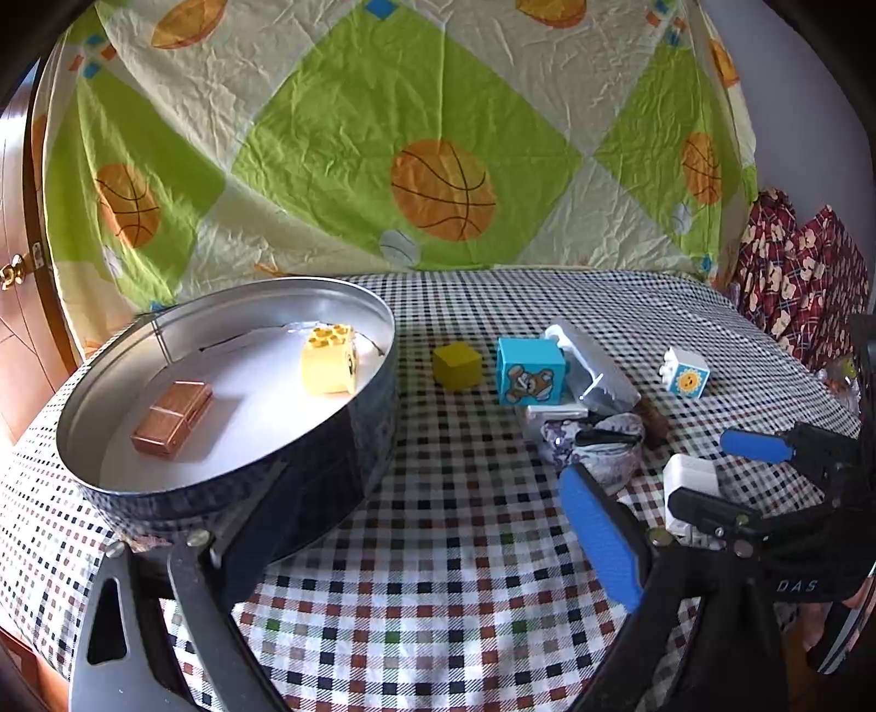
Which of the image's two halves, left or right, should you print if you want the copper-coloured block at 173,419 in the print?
left
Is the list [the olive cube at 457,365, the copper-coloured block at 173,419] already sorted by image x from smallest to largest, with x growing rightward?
no
